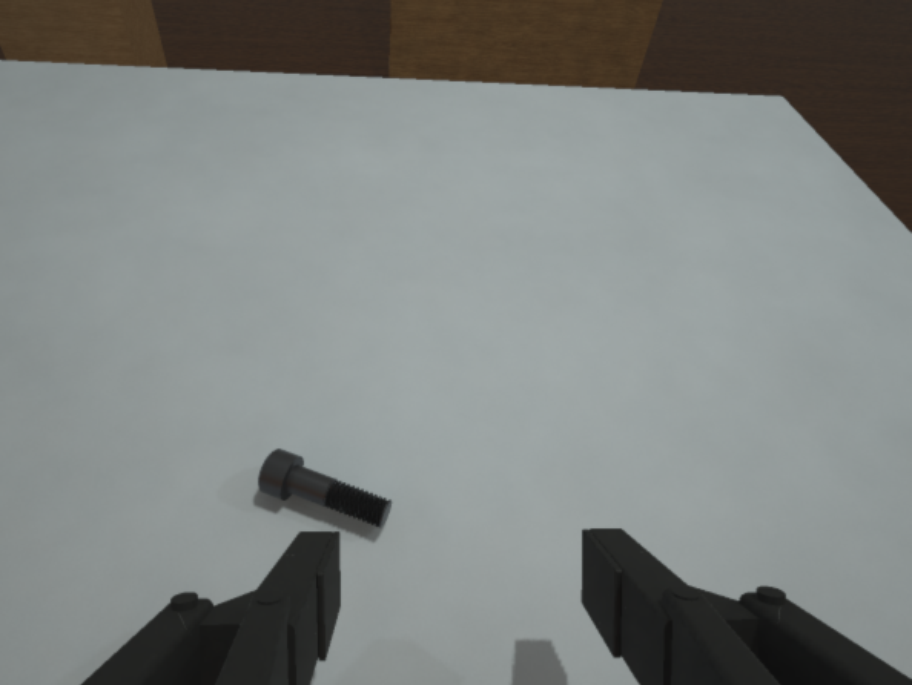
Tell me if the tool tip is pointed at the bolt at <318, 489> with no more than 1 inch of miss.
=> Nope.
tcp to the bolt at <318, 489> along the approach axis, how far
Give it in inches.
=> 1.7 inches.
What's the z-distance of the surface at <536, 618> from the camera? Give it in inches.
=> 7.2 inches.
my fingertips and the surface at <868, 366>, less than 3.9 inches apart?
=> Nope.
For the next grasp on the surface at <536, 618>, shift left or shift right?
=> Right.
